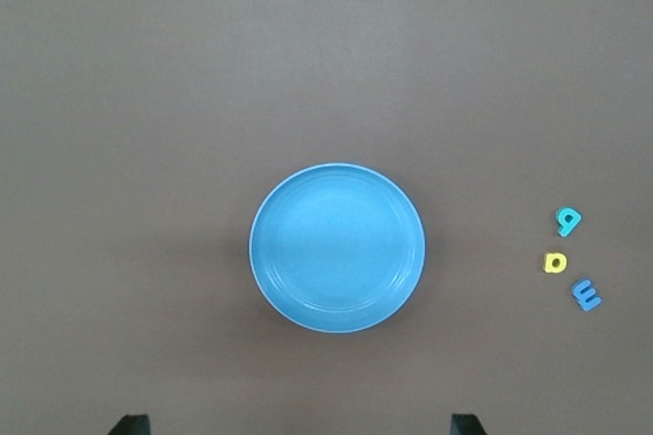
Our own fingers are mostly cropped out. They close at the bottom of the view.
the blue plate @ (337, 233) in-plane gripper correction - right 1.3 cm, then up 2.5 cm
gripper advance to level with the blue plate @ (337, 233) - 43.0 cm
